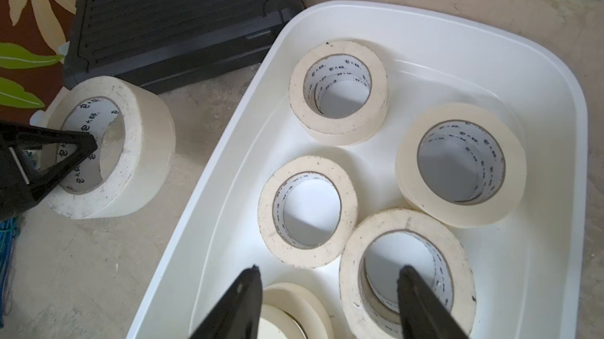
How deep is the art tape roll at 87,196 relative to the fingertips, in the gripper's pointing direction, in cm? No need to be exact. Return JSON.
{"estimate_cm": 11}
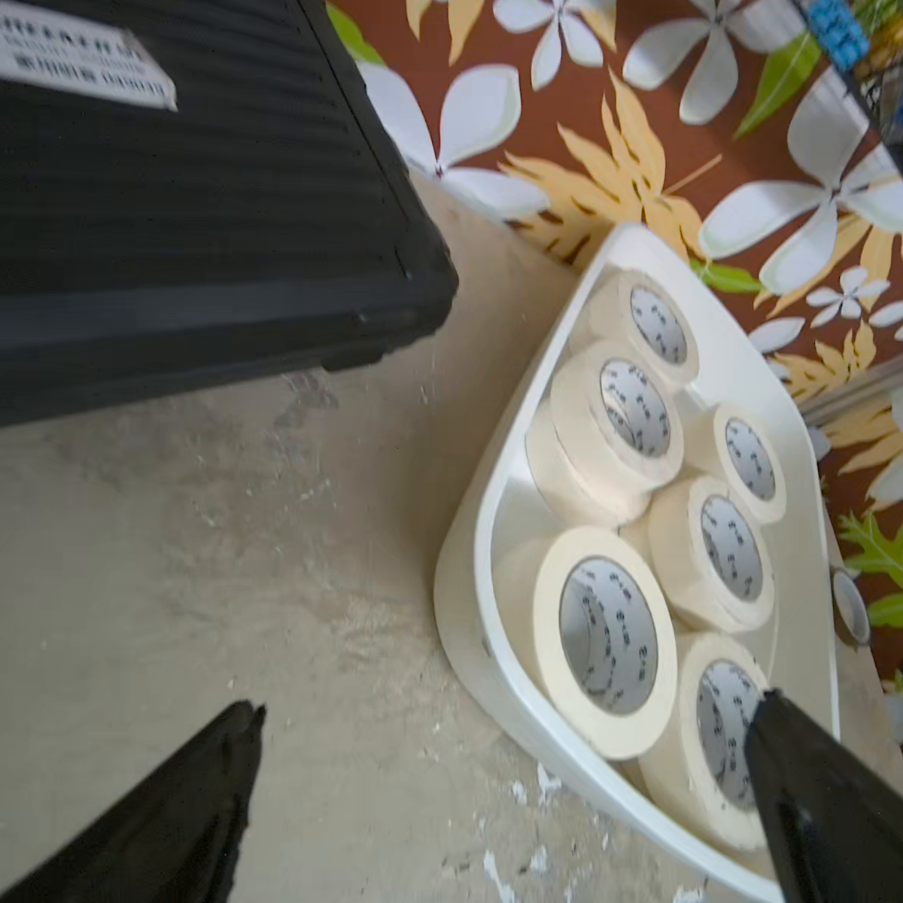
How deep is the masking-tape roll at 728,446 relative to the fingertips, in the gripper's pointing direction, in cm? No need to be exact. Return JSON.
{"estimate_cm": 36}
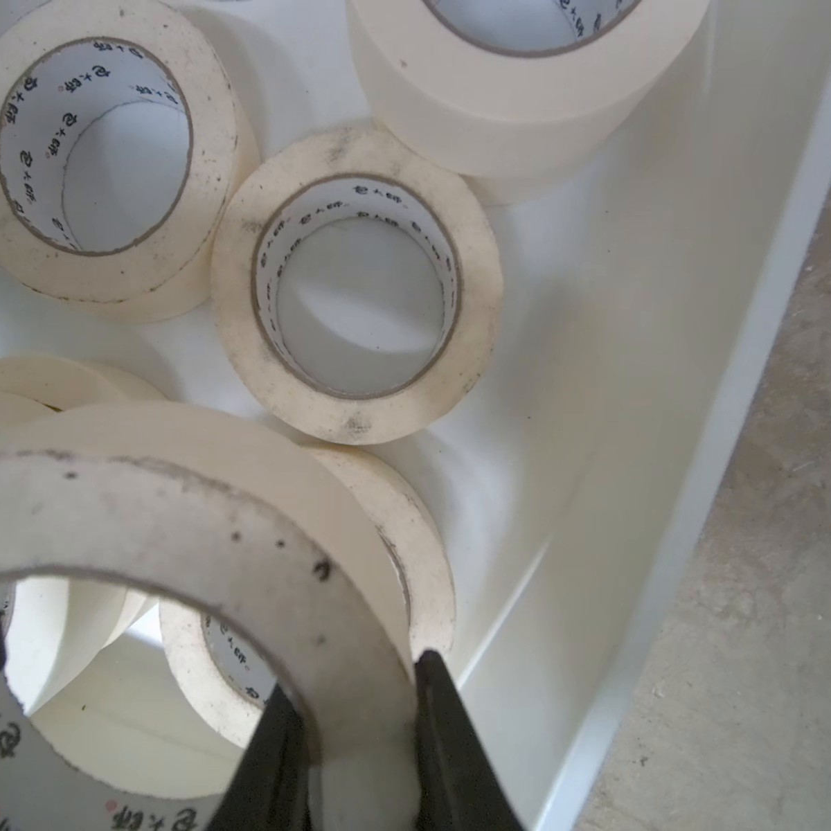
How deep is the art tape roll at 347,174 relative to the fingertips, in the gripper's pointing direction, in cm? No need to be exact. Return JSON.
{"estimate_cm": 13}
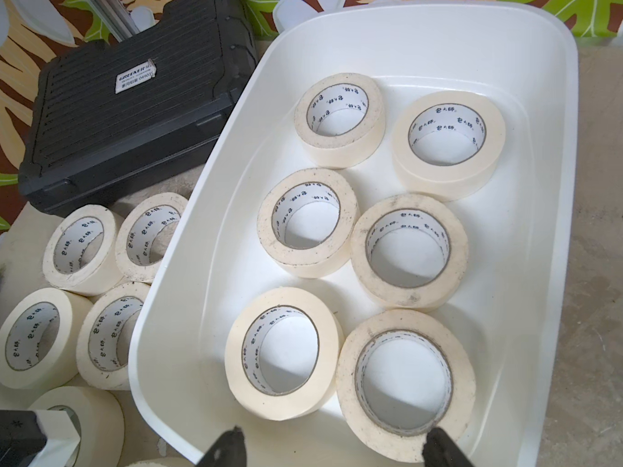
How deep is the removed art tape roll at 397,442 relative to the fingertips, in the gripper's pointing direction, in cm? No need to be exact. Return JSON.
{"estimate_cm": 10}
